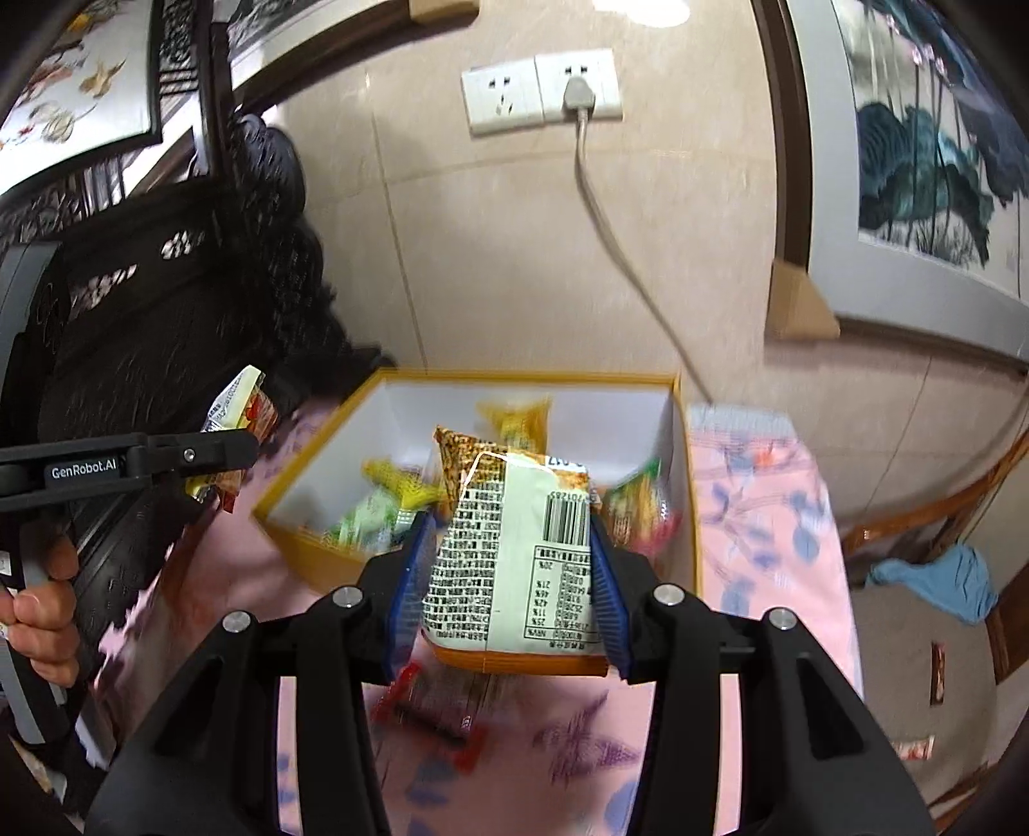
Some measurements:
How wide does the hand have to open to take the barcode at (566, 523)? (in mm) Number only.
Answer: 12
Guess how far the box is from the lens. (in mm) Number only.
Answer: 385
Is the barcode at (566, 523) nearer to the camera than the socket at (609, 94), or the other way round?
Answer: barcode
